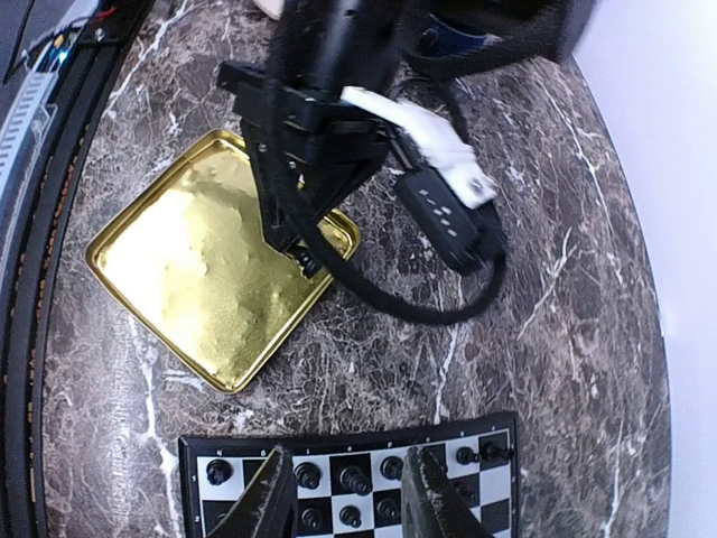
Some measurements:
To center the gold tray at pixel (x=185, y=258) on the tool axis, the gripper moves 5.3 inches left and 1.2 inches down.
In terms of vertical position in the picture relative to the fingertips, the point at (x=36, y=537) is further down.
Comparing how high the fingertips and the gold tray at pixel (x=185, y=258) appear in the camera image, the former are lower.
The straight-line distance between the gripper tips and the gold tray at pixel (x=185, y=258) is 9.8 inches.
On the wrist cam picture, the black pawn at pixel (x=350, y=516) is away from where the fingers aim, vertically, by 7.1 inches down.
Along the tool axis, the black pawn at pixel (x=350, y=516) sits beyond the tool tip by 3.1 inches.
